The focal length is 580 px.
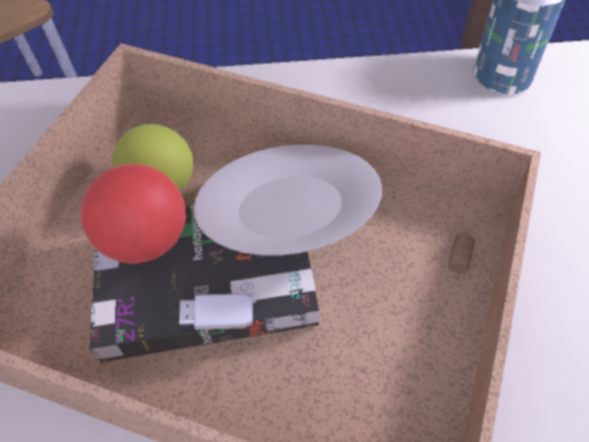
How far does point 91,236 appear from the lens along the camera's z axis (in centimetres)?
44.2

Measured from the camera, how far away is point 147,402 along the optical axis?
0.448 m

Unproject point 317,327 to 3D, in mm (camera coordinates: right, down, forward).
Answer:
(19, 86, 475)

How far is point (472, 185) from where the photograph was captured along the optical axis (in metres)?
0.532

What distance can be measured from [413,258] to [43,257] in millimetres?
320

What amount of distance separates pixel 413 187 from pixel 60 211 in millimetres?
326

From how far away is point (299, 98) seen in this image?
0.525 metres

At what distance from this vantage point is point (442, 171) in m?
0.532

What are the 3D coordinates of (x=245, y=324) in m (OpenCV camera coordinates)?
(-0.036, 0.076, 0.442)

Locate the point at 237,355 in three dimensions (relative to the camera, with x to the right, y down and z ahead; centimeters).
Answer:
(-4.4, 10.5, 46.5)

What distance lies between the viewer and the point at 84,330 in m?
0.483

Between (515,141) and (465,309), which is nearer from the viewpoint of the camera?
(465,309)

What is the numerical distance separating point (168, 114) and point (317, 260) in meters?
0.233

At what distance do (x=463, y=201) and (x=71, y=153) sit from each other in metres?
0.359

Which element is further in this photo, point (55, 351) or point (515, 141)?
point (515, 141)

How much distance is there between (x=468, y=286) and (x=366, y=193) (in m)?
0.119

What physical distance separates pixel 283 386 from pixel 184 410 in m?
0.074

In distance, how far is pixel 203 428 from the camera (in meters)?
0.365

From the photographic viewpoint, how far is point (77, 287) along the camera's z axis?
0.505 metres

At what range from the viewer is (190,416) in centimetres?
44.1
